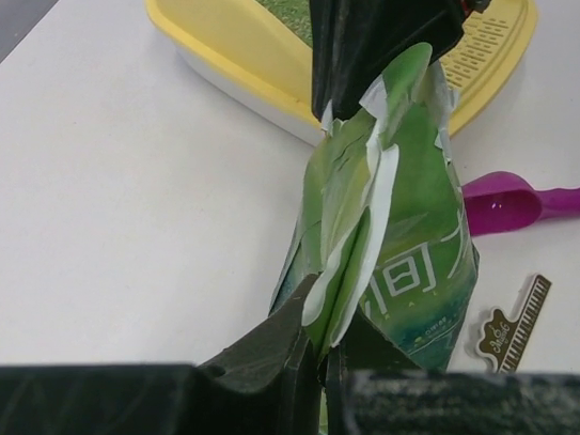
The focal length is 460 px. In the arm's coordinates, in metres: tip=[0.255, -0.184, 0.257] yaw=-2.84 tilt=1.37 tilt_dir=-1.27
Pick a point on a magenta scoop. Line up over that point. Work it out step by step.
Magenta scoop: at (503, 204)
Spot straight below the gripper: (341, 398)
Error right in the image ~ 0.143 m
Error up in the image ~ 0.161 m
Image right, in the arm's axes = (cos(yaw), sin(yaw)) = (cos(-2.84), sin(-2.84)) = (-0.955, -0.297)
Image up, in the arm's axes = (-sin(yaw), cos(yaw)) = (0.297, -0.955)
Move = error right * image right + error up * image up = 0.143 * (-0.955, -0.297) + 0.161 * (0.297, -0.955) = (-0.089, -0.196) m
New position = tip + move = (0.255, -0.184) + (-0.089, -0.196) = (0.166, -0.380) m
Length of the move = sqrt((-0.089)**2 + (-0.196)**2) = 0.215 m
Lined up already (within 0.02 m)? 0.215 >= 0.02, so no
